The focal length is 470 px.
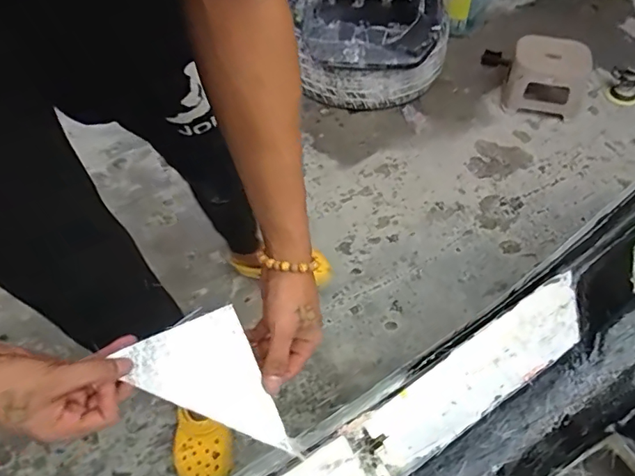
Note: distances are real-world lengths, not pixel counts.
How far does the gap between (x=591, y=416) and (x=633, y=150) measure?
3.762ft

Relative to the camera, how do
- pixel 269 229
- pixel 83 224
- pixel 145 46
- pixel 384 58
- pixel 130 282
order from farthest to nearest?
1. pixel 384 58
2. pixel 130 282
3. pixel 83 224
4. pixel 145 46
5. pixel 269 229

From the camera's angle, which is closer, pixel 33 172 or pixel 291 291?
pixel 291 291

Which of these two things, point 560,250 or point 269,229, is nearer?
point 269,229

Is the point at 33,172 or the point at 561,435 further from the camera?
the point at 561,435

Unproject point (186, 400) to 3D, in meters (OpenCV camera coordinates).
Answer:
(-0.120, 0.157, 0.468)

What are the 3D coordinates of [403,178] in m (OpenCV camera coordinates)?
(0.276, -0.181, 1.442)

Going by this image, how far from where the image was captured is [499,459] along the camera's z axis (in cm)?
69.7

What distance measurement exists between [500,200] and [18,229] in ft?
3.837

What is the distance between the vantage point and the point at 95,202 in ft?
2.210

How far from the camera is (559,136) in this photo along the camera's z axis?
1518 millimetres

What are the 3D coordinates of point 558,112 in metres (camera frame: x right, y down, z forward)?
(0.832, -0.431, 1.518)

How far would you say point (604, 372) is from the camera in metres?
0.738

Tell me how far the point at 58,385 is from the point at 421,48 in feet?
4.610

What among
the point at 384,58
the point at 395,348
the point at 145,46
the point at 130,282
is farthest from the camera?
the point at 384,58

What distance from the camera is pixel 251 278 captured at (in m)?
1.242

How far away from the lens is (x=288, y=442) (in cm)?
47.5

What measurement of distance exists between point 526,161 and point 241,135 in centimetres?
126.6

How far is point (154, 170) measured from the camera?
1542 millimetres

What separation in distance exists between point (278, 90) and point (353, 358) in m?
0.791

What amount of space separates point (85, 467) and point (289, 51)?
0.962m

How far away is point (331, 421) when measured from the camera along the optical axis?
720 mm

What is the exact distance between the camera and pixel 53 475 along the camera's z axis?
1004 mm
